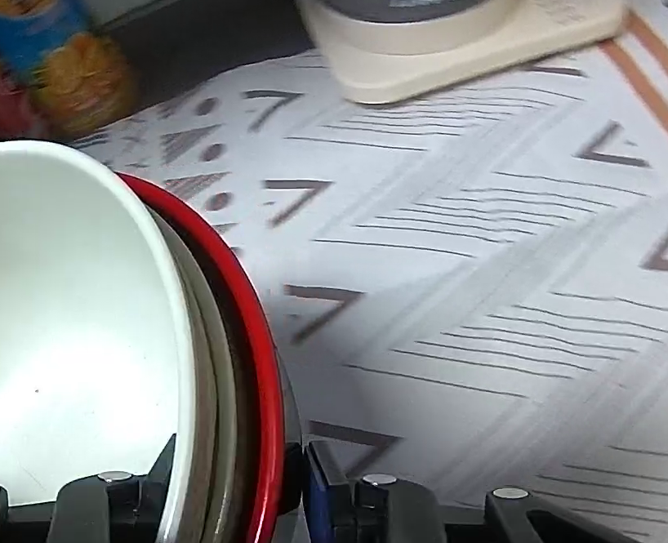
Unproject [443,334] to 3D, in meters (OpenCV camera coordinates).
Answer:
(0.055, 0.031, 0.299)

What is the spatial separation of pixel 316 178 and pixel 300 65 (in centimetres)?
11.1

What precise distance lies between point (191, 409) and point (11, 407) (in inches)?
4.42

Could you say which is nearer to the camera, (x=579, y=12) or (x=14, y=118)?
(x=579, y=12)

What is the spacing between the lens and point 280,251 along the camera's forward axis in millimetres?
350

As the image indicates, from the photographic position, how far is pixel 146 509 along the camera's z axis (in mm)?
93

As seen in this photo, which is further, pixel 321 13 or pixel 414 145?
pixel 321 13

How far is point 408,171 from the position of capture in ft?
1.19

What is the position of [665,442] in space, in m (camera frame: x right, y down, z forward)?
(0.156, 0.075, 0.244)

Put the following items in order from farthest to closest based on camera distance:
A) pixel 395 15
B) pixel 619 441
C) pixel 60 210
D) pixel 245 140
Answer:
pixel 245 140
pixel 395 15
pixel 619 441
pixel 60 210

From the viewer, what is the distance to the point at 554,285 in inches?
11.69

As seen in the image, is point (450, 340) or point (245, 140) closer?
point (450, 340)

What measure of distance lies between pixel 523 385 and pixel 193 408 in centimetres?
21.3

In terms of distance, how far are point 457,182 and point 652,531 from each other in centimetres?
21.5

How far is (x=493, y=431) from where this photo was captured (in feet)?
0.88

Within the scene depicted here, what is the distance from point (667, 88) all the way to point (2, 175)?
385 mm

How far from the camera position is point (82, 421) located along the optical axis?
0.17m

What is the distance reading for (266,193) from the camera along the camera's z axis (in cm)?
37.7

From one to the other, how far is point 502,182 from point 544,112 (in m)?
0.06

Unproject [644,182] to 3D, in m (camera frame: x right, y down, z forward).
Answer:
(0.180, -0.052, 0.316)

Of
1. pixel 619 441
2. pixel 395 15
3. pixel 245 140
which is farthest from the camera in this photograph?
pixel 245 140

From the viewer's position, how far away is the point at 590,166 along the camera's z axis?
330mm

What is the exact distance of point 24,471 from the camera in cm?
16.6
